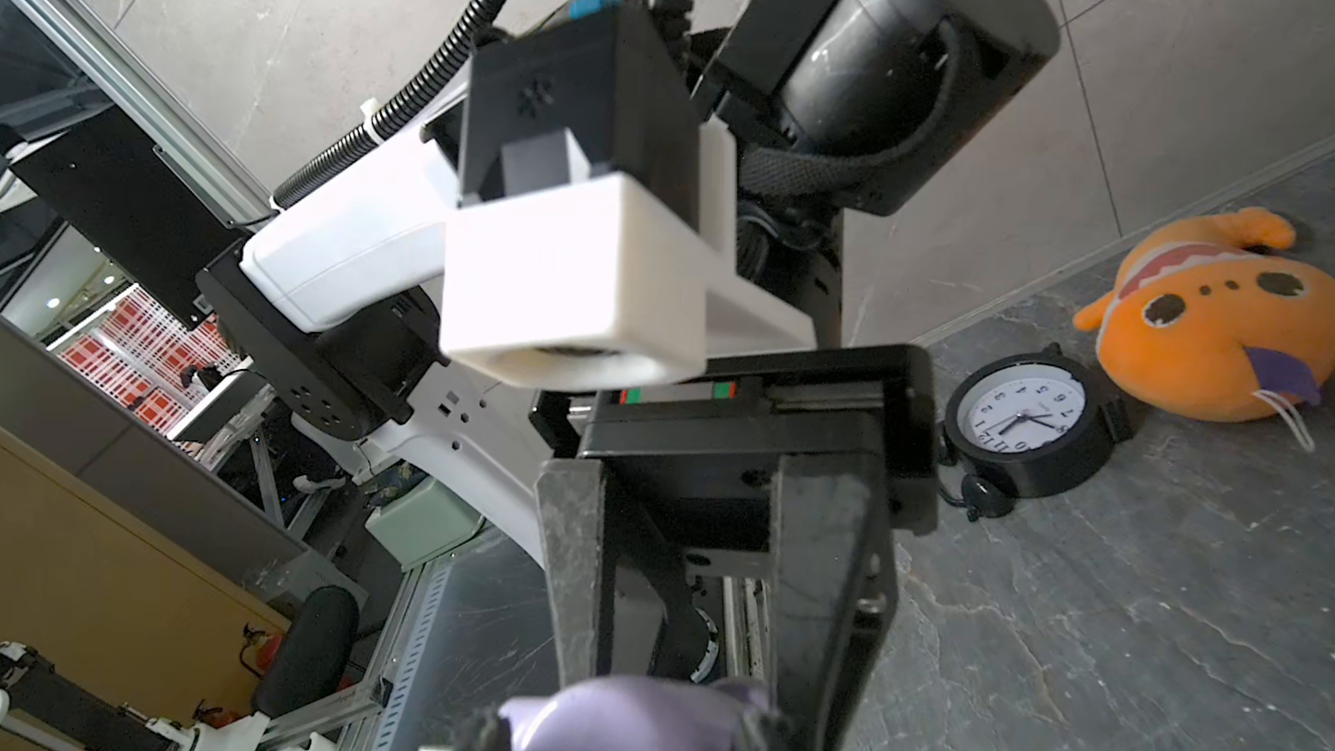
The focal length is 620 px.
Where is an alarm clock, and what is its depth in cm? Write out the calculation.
Position in the image: (1034, 423)
Opposite edges: (1000, 359), (1051, 495)
Span in pixels = sqrt((1051 - 1000)^2 + (495 - 359)^2) = 145 px
Real span: about 10.9 cm
Distance = focal length * real span / span in pixels = 620 * 10.9 / 145 = 46.6 cm
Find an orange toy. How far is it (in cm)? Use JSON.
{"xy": [1225, 327], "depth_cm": 36.6}
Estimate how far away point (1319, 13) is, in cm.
51.1
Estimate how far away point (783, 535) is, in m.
0.13
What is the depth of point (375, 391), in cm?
37.6
